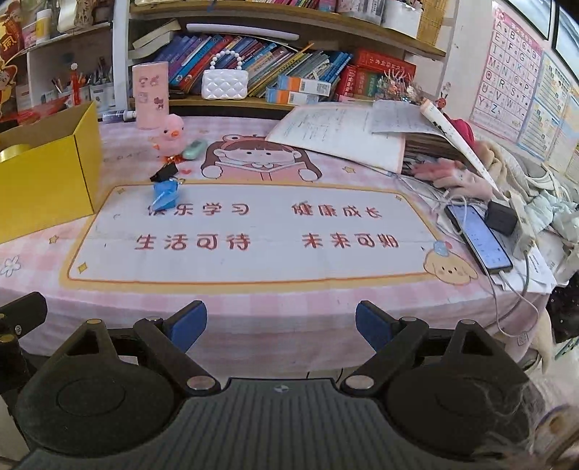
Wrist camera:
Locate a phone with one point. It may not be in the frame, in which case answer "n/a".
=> 478,235
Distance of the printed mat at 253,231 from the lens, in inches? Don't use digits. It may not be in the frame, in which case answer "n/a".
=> thirteen inches
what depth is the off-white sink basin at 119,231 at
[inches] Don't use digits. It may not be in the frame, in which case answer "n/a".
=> n/a
